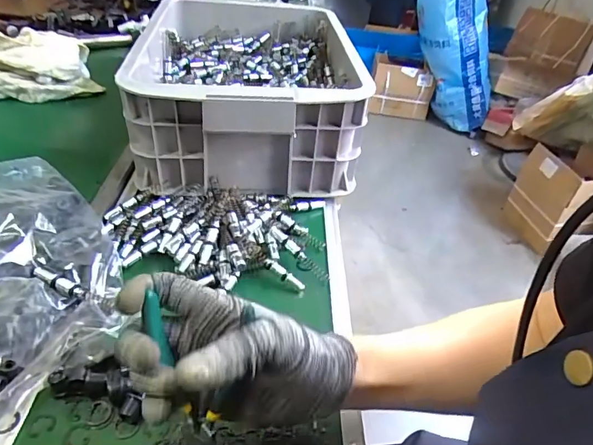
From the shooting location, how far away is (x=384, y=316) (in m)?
1.46

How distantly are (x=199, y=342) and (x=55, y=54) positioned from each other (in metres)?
0.55

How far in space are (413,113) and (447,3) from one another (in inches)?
27.89

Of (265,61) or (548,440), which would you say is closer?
(548,440)

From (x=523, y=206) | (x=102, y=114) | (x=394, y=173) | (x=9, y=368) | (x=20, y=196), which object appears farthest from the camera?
(x=394, y=173)

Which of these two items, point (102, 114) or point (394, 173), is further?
point (394, 173)

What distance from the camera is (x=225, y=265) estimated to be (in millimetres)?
440

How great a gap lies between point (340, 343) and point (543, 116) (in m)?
1.47

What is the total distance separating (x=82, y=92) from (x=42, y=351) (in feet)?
1.47

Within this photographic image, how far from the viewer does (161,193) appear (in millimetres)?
532

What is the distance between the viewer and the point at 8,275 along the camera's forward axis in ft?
1.20

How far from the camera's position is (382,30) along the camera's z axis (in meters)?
2.19

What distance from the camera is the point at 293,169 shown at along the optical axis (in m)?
0.55

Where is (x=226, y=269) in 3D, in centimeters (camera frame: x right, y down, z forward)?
(-7.1, 4.7, 43.6)

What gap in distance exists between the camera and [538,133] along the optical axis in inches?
61.92

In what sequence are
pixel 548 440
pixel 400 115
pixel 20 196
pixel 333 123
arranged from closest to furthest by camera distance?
pixel 548 440, pixel 20 196, pixel 333 123, pixel 400 115

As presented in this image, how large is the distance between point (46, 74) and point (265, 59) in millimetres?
318

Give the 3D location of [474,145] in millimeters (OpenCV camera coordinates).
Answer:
(814, -353, 2033)

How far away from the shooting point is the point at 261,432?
13.22 inches

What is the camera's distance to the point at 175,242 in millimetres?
453

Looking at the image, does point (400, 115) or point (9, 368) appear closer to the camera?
point (9, 368)

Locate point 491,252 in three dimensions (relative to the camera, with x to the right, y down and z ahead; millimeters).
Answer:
(731, 112, 1656)

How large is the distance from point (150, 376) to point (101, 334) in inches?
4.88
